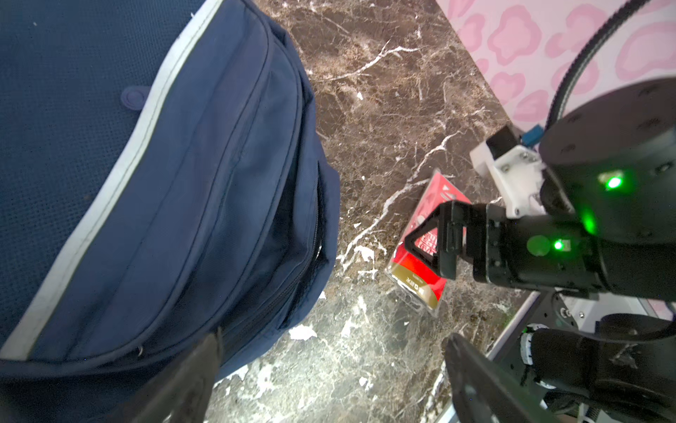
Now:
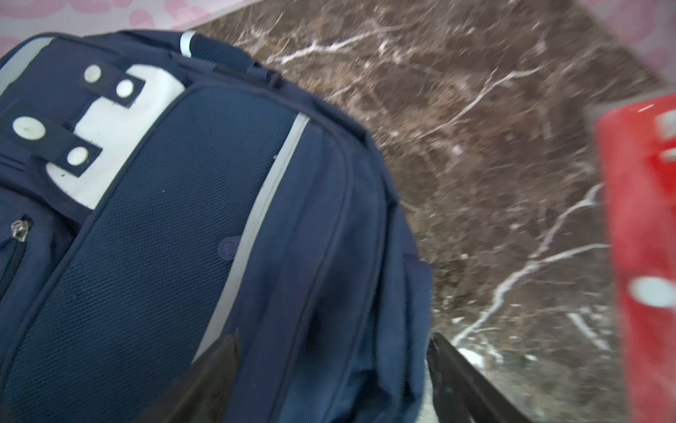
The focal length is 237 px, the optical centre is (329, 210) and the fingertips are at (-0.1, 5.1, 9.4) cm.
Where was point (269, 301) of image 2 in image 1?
[185, 159]
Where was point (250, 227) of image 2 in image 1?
[163, 75]
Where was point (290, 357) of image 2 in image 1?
[204, 219]
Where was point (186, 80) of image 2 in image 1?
out of view
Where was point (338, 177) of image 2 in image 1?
[261, 44]
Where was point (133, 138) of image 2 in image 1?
out of view
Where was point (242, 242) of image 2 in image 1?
[153, 90]
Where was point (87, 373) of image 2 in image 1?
out of view
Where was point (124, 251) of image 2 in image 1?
out of view
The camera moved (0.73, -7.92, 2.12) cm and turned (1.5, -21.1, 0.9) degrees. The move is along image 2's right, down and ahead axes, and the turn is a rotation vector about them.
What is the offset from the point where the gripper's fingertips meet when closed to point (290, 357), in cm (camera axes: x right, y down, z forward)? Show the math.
In image 1: (204, 219)
Lens distortion: small
With the camera's turn undone = (204, 219) rotated by (-1.5, 21.1, -0.9) degrees = (301, 225)
Disparity in y = 225 - 357 = -132 px
Pixels from centre = 225 - 210 = 15 px
Depth = (focal length * move down - pixels from centre * move ahead) / disparity = (237 * (-7.92) - 15 * 2.12) / (-132) = (-1877.04 - 31.8) / (-132) = -1908.84 / (-132) = 14.5 cm
Right of the camera ≈ -2.4 cm
Down from the camera ≈ 8.4 cm
From the fingertips = (right, down, depth) - fingertips = (-2.4, 8.4, 14.5) - (-0.1, 5.1, 9.4) = (-2.3, 3.3, 5.1) cm
Between the fingers? no
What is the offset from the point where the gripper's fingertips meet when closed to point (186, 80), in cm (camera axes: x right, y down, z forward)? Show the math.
In image 1: out of view, so can't triangulate
Depth ≈ 20.4 cm
Right of the camera ≈ -12.3 cm
Down from the camera ≈ -10.5 cm
From the fingertips = (right, down, depth) - fingertips = (-12.3, -10.5, 20.4) - (-0.1, 5.1, 9.4) = (-12.2, -15.6, 11.0) cm
Between the fingers? no
